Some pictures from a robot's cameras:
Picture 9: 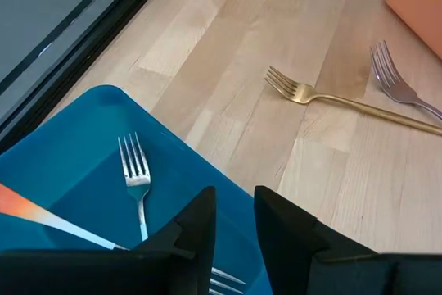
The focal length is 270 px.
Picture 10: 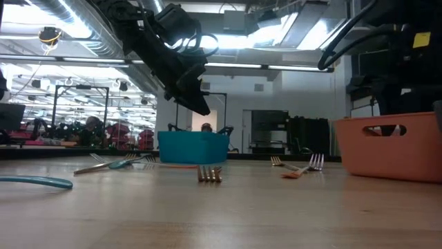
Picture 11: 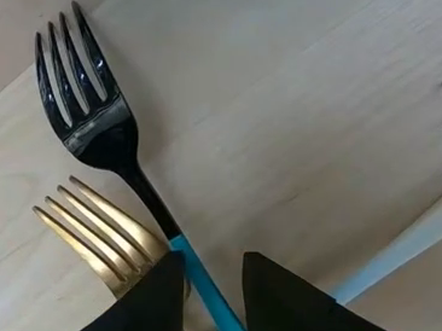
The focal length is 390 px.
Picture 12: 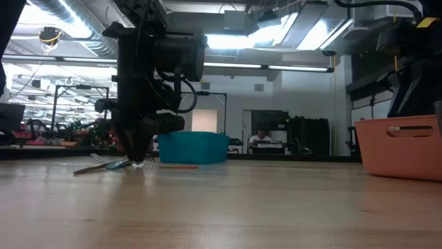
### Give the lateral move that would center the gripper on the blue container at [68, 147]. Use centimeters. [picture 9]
left 12.4

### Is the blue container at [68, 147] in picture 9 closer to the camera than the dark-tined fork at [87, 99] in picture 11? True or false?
false

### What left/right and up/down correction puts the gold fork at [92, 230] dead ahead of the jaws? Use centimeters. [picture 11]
left 3.6 and up 0.5

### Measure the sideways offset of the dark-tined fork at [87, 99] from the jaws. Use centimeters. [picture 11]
left 3.5

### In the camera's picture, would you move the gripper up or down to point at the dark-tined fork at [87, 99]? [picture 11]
up

